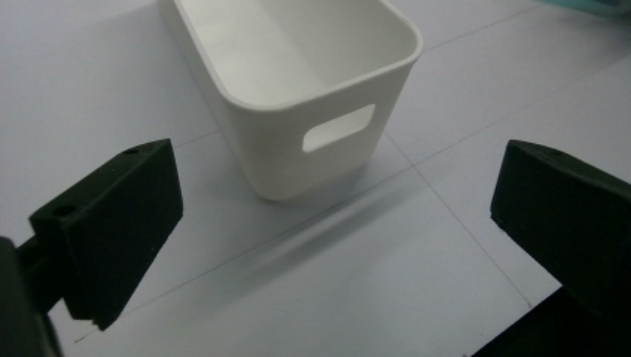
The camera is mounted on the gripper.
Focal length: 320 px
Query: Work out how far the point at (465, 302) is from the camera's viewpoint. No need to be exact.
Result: The camera is 180 mm from the point at (465, 302).
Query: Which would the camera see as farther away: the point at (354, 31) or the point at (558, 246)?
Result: The point at (354, 31) sits farther back.
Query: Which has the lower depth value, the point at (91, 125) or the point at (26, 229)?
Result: The point at (26, 229), by the look of it.
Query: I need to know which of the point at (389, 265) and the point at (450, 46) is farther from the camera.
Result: the point at (450, 46)
